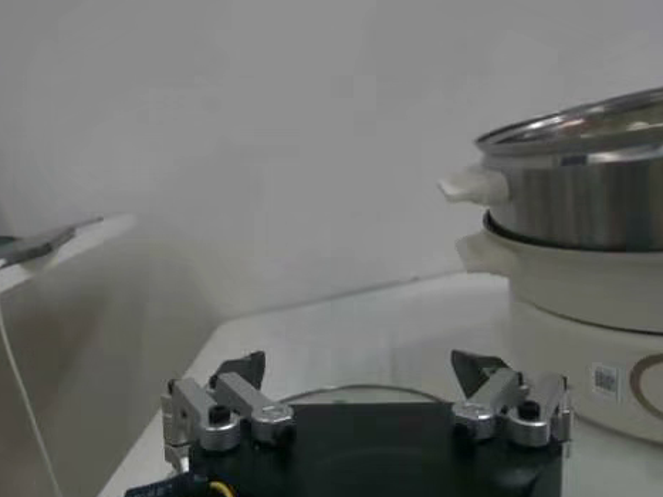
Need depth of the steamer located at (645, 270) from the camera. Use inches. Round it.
The camera is 11 inches from the steamer located at (645, 270).
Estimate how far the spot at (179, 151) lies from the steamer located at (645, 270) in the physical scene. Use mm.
Roughly 632 millimeters.
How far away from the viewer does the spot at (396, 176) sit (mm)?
About 702 millimeters.
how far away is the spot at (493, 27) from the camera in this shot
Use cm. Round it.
Estimated at 64 centimeters.
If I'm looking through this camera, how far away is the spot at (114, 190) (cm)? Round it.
Looks like 74 centimeters.
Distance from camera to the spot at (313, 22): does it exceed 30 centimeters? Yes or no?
Yes.
